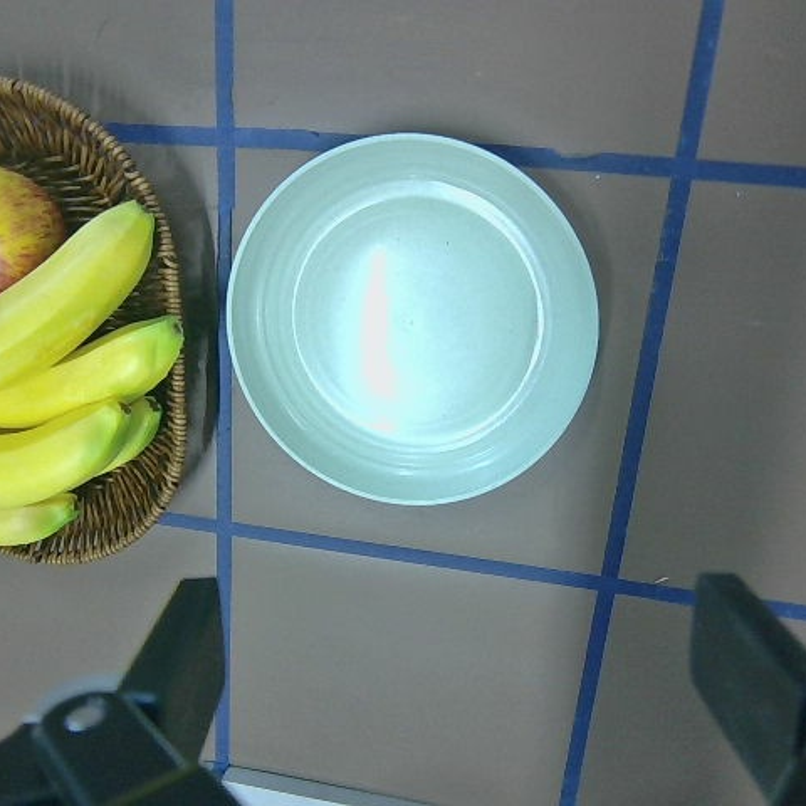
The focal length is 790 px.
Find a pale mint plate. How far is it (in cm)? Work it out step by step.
Location: (413, 311)
Endpoints: (227, 319), (596, 319)
Span in pixels = 596 - 227 = 369 px
True span ≈ 19.4 cm
Depth = focal length · true span / span in pixels = 790 · 19.4 / 369 = 41.5 cm
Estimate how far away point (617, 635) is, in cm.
47.1
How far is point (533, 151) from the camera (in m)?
0.40
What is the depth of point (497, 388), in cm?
42.7
